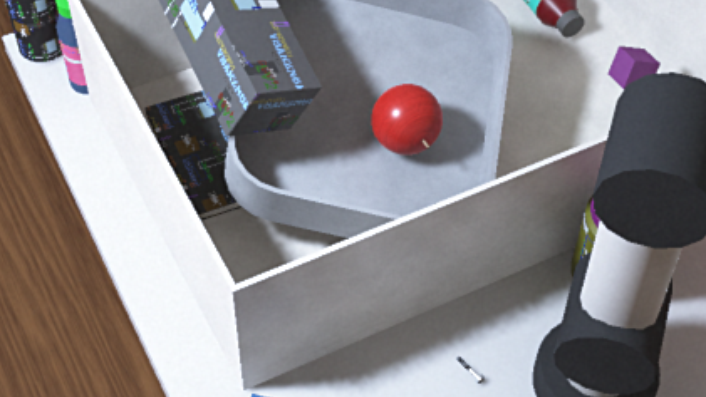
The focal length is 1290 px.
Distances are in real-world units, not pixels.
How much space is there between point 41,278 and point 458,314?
1.05 meters

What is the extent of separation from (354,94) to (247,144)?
12.8cm

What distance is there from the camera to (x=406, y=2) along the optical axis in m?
1.37

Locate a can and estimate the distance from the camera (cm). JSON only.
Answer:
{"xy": [31, 0], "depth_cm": 137.2}

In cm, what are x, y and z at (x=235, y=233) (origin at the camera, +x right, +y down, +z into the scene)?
(-11.9, 3.6, 131.0)

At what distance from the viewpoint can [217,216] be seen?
1.32m

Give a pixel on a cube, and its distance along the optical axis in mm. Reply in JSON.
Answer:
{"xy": [631, 66], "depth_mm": 1326}

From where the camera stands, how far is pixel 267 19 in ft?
4.03

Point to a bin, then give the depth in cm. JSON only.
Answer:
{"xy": [354, 67], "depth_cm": 134.5}

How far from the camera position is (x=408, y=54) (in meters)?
1.36

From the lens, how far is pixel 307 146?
1.29 metres

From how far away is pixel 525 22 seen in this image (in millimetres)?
1500

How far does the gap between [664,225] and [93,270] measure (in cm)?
137.3

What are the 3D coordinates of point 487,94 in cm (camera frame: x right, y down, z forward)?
(14.1, -11.0, 135.8)

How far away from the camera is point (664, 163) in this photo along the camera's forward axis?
0.89 m

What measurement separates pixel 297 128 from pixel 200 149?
12.1 centimetres

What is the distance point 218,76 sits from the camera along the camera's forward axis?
3.968 ft
